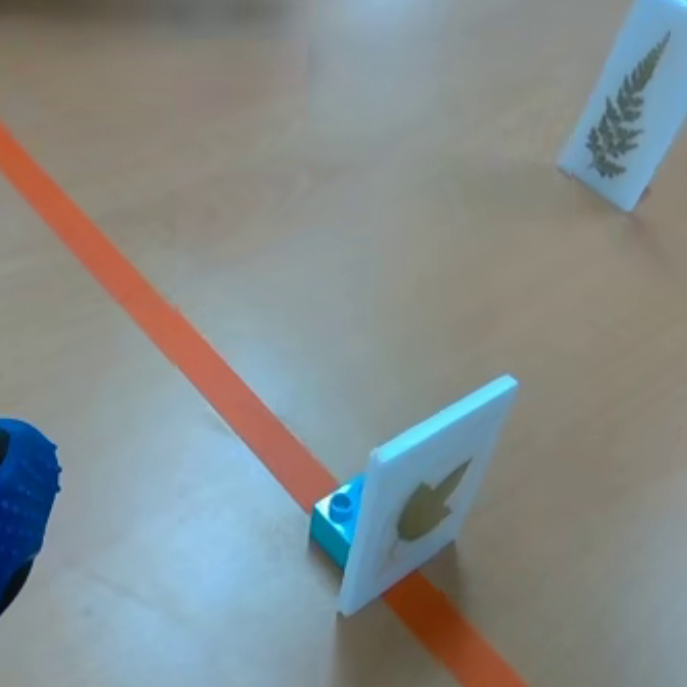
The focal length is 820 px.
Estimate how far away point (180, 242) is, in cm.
41.5
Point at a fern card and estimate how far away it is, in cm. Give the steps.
Position in the image: (671, 42)
Edges: (601, 77), (686, 119)
Apparent size = sqrt((686 - 601)^2 + (119 - 77)^2) = 95 px
Actual size: about 5.3 cm
Depth = focal length * actual size / apparent size = 820 * 5.3 / 95 = 45.7 cm
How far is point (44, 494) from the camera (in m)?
0.106
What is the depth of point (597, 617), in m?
0.315
